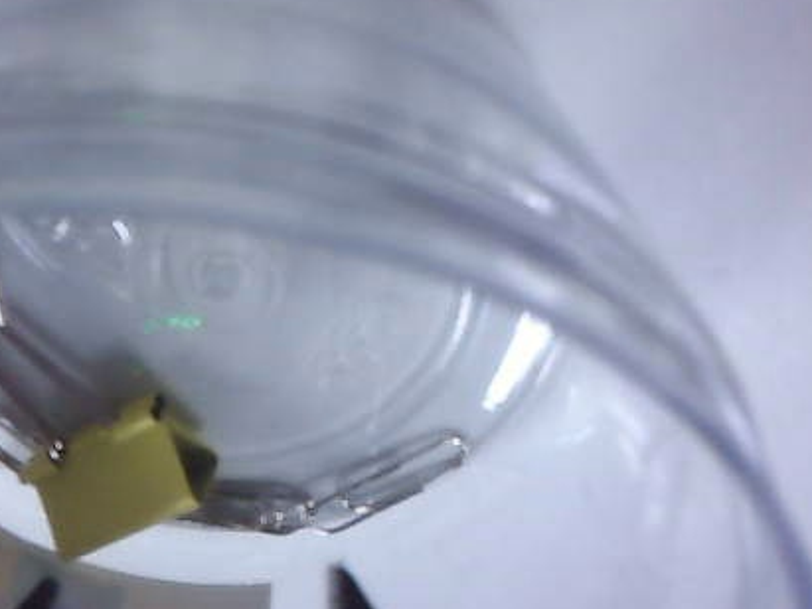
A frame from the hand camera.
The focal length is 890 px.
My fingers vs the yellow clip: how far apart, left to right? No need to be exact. 13 mm to the left or so.
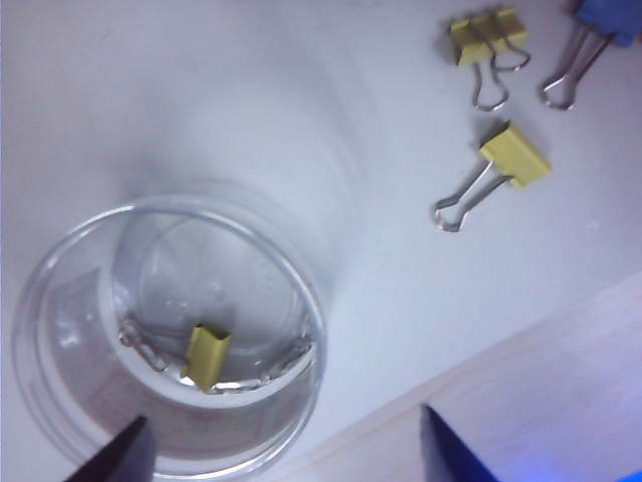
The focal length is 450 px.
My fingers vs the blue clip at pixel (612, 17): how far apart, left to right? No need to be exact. 117 mm to the right or so.
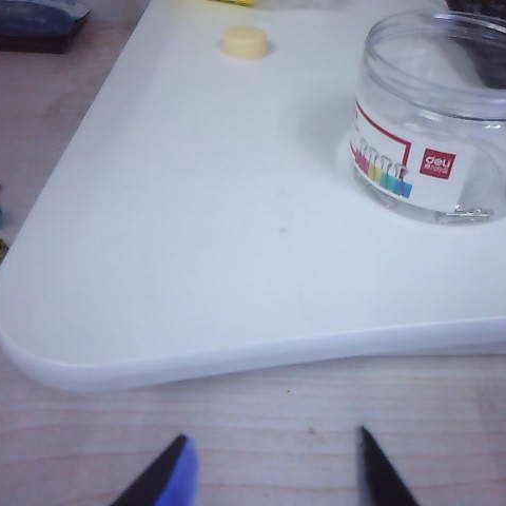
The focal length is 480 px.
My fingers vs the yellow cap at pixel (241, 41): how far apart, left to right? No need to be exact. 53 mm to the left or so.
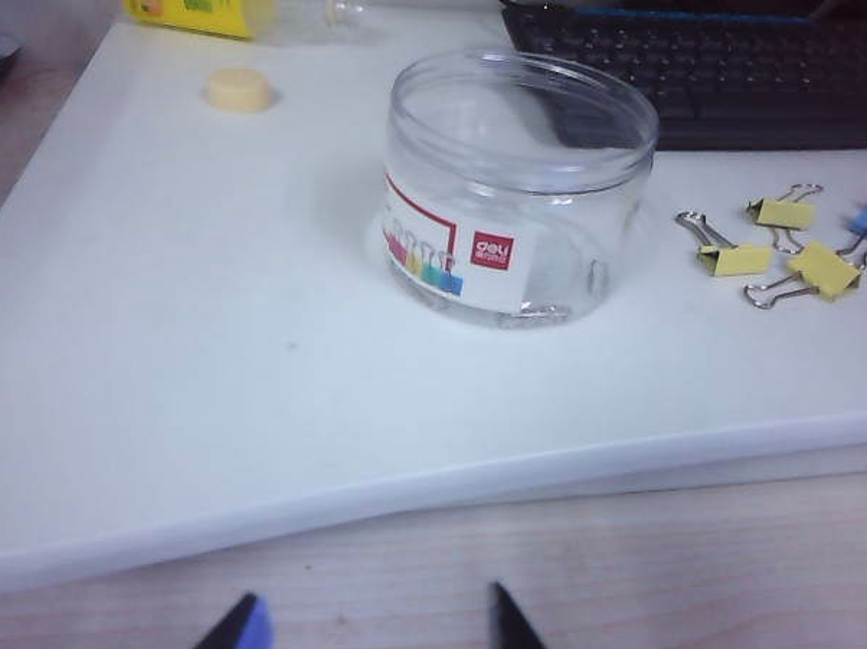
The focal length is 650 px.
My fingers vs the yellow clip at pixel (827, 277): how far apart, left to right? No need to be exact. 171 mm to the right or so.
